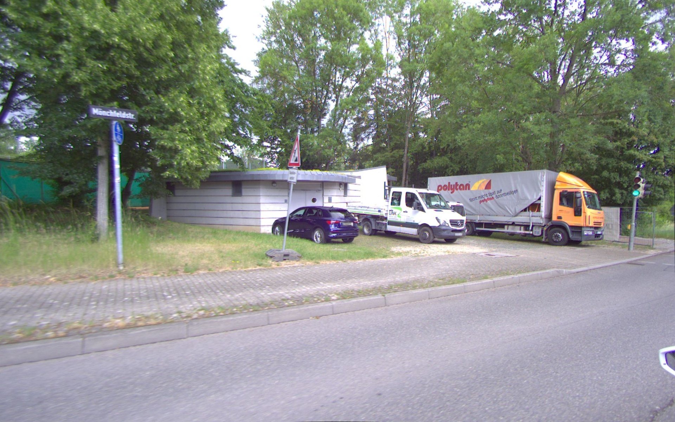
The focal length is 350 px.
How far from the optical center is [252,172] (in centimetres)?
1702

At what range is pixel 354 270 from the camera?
7.50 m

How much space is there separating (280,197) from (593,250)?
14.0 meters

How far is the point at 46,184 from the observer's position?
51.1 ft

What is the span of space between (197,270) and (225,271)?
51cm

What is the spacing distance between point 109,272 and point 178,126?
3553 millimetres

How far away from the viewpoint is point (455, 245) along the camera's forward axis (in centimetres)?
1329

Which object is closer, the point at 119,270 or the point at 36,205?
the point at 119,270

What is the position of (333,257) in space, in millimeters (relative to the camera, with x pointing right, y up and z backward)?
(-177, -1068, -8762)

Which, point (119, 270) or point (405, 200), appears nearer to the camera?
point (119, 270)

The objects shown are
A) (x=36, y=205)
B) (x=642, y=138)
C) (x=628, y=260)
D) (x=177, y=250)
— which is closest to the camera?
(x=177, y=250)

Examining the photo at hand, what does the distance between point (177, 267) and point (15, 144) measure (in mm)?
54548

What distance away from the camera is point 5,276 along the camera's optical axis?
18.3ft

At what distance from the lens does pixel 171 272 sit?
646 centimetres

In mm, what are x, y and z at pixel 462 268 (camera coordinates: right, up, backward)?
(2893, -1248, -8199)

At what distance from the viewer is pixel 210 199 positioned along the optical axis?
1863 centimetres

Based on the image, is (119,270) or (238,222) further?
(238,222)

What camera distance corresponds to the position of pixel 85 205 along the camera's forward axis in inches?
568

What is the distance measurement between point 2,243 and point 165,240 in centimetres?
314

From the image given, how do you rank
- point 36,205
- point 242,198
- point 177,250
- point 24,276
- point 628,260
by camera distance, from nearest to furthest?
1. point 24,276
2. point 177,250
3. point 628,260
4. point 36,205
5. point 242,198

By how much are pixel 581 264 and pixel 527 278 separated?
3476 mm

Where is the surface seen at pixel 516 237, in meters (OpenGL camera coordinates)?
(9.43, -1.26, -18.51)

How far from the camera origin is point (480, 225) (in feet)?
64.3
